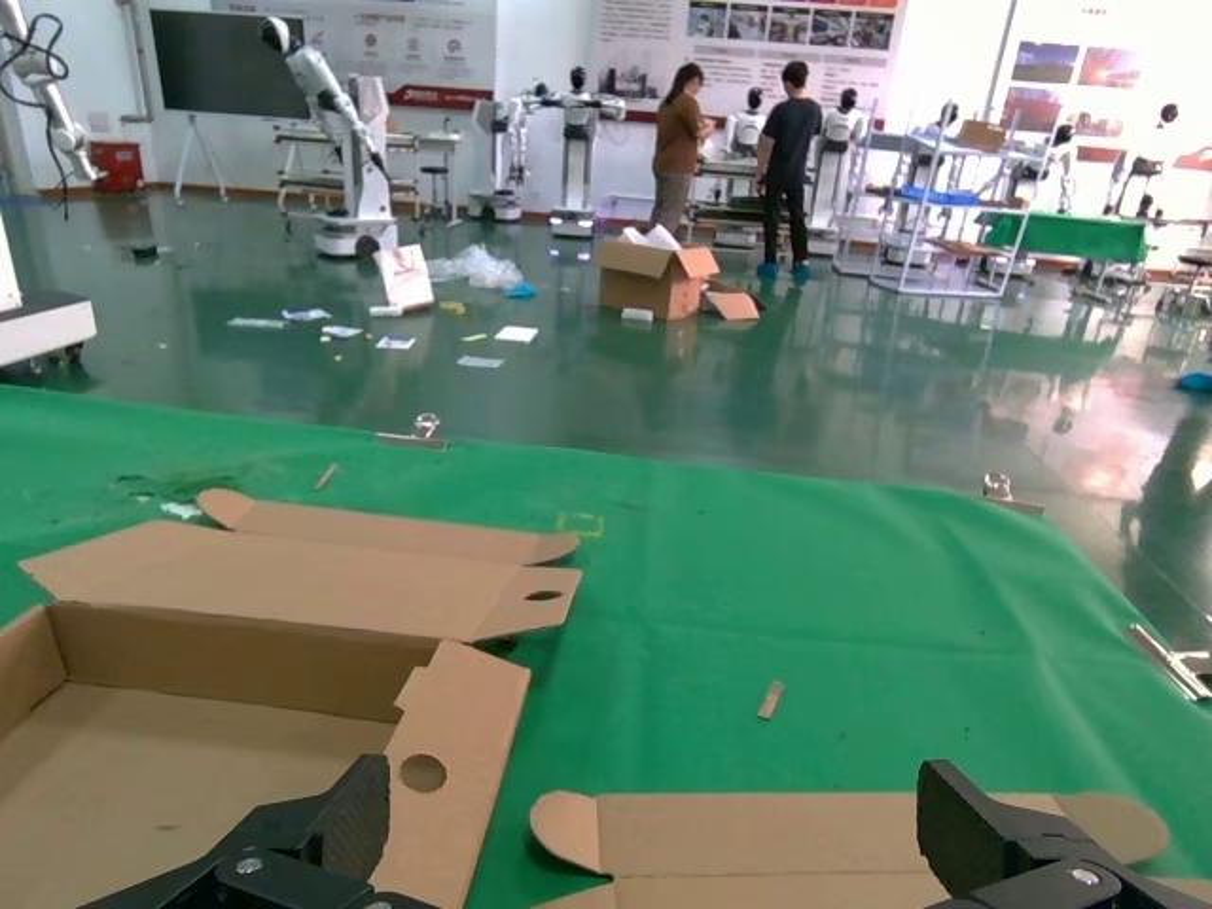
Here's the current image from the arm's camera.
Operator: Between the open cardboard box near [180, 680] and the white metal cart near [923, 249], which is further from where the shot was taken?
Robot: The white metal cart.
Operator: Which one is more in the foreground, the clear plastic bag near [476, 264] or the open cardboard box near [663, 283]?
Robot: The open cardboard box.
